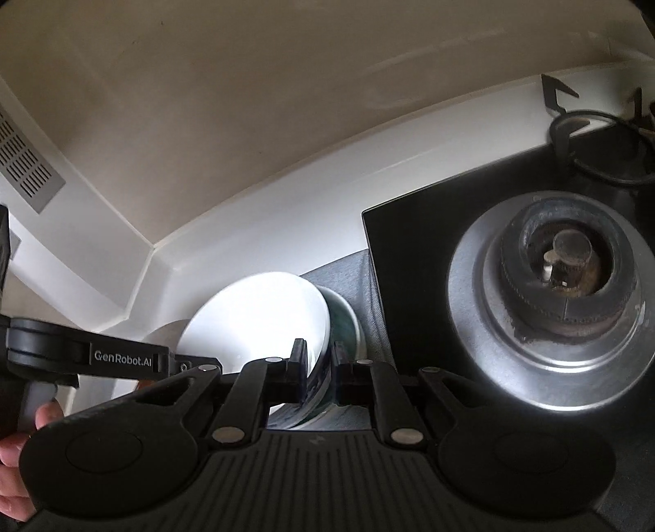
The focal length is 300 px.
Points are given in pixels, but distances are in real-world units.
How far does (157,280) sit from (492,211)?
508 millimetres

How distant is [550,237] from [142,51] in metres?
0.472

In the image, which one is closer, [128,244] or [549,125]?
[549,125]

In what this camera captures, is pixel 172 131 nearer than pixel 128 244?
Yes

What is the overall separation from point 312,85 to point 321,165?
0.109m

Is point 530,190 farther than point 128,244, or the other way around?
point 128,244

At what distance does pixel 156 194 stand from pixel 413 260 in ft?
1.273

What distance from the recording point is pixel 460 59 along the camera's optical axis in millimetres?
288

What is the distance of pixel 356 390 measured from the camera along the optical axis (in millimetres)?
94

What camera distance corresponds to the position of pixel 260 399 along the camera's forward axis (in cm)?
7.5

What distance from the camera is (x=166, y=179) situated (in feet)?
1.323

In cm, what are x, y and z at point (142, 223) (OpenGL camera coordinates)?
(-30.7, 8.7, -46.0)

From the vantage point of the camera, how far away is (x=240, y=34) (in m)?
0.265

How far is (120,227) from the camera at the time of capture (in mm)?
437

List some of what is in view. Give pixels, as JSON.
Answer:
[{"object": "teal bowl", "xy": [348, 323]}]

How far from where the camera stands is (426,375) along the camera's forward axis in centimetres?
8.4

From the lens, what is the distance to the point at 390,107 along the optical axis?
34.4 centimetres

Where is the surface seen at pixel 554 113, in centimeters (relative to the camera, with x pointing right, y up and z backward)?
(32.7, 22.5, -29.0)
